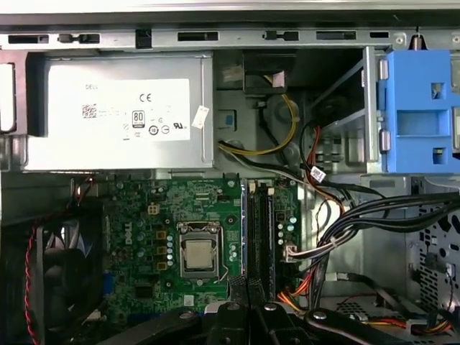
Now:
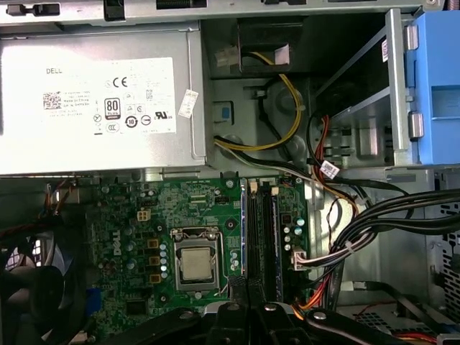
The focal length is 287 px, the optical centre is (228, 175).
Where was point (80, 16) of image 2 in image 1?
[116, 45]
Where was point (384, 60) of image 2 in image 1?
[362, 86]
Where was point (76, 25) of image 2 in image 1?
[111, 51]
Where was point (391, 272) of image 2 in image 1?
[372, 266]
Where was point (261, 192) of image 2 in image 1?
[258, 193]
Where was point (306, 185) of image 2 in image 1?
[299, 187]
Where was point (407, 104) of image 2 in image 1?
[378, 123]
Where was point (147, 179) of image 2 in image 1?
[157, 177]
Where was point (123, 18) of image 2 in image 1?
[150, 46]
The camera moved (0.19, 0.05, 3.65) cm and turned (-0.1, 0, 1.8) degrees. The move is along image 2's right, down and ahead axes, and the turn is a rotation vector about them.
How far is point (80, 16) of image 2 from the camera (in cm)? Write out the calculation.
Match in image 1: (116, 45)
Lens distortion: small
With the camera's turn undone = (116, 45) rotated by (0.1, 0, -1.8) degrees = (112, 48)
Parallax in x = 112 - 80 = 32 px
Pixels from centre = 112 - 228 = -116 px
Depth = (focal length * move right - pixels from centre * move ahead) / parallax = (287 * 0.19 - (-116) * 3.65) / 32 = (54.53 - (-423.4)) / 32 = 477.93 / 32 = 14.9 cm
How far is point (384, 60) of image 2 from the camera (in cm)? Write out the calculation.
Match in image 1: (362, 86)
Lens distortion: small
With the camera's turn undone = (362, 86) rotated by (0.1, 0, -1.8) degrees = (359, 81)
Parallax in x = 359 - 384 = -25 px
Pixels from centre = 359 - 228 = 131 px
Depth = (focal length * move right - pixels from centre * move ahead) / parallax = (287 * 0.19 - 131 * 3.65) / (-25) = (54.53 - 478.15) / (-25) = -423.62 / (-25) = 16.9 cm
